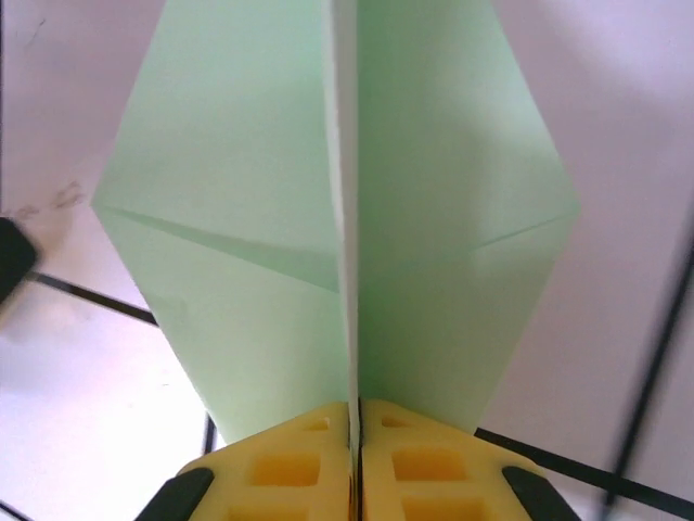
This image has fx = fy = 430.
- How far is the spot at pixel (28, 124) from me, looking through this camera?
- 13.9 centimetres.
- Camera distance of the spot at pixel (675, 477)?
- 8.5 centimetres.
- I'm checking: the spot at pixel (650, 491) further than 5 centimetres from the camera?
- Yep.
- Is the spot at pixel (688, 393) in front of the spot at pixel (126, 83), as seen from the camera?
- Yep.
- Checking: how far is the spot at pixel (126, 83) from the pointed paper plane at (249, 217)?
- 5.6 centimetres.
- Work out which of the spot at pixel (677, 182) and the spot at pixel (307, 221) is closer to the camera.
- The spot at pixel (677, 182).
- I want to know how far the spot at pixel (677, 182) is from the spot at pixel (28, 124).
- 17.9 centimetres.
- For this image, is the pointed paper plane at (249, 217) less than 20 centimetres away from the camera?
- Yep.
